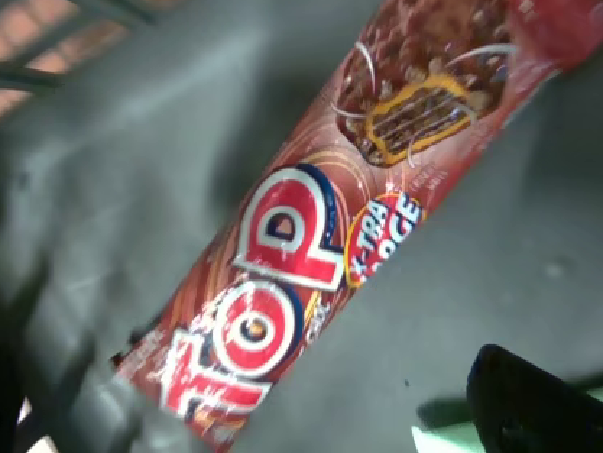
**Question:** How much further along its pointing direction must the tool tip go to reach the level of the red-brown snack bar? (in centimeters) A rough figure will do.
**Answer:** approx. 5 centimetres

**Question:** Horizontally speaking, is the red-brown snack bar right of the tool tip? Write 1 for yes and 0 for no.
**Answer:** 1

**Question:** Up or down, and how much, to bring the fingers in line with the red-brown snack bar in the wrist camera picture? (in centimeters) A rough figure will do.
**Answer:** 6 centimetres up

